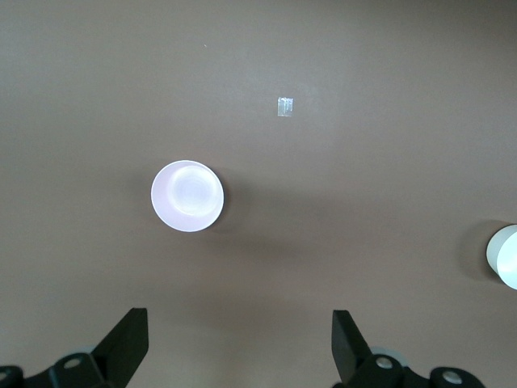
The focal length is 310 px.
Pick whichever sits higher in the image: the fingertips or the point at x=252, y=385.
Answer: The fingertips.
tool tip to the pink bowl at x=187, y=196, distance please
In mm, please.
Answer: 416 mm.
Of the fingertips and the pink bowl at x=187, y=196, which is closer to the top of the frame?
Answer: The pink bowl at x=187, y=196.
